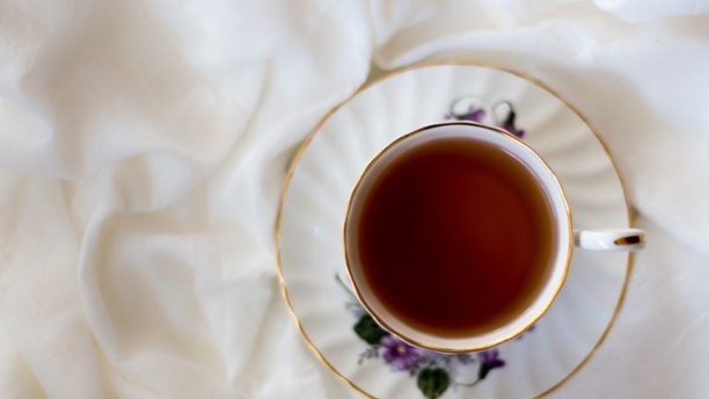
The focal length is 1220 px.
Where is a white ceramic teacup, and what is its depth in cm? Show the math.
Pixel: (558, 227)
Endpoints: (343, 239), (644, 237)
Apparent span = √((644 − 343)² + (239 − 237)²) = 301 px
Actual span ≈ 11.2 cm
Distance from the camera = focal length × actual span ÷ apparent span = 1220 × 11.2 ÷ 301 = 45.4 cm
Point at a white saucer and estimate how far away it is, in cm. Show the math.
Pixel: (324, 246)
Endpoints: (356, 93), (540, 396)
Apparent span = √((540 − 356)² + (396 − 93)²) = 354 px
Actual span ≈ 14.0 cm
Distance from the camera = focal length × actual span ÷ apparent span = 1220 × 14.0 ÷ 354 = 48.2 cm
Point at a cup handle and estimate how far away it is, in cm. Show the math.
Pixel: (611, 239)
Endpoints: (575, 239), (644, 240)
Apparent span = √((644 − 575)² + (240 − 239)²) = 69 px
Actual span ≈ 2.4 cm
Distance from the camera = focal length × actual span ÷ apparent span = 1220 × 2.4 ÷ 69 = 42.4 cm
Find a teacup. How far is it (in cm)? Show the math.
Pixel: (463, 237)
Endpoints: (343, 239), (642, 232)
Apparent span = √((642 − 343)² + (239 − 232)²) = 299 px
Actual span ≈ 11.5 cm
Distance from the camera = focal length × actual span ÷ apparent span = 1220 × 11.5 ÷ 299 = 46.9 cm
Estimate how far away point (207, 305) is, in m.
0.48
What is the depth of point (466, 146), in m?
0.46
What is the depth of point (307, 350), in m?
0.49
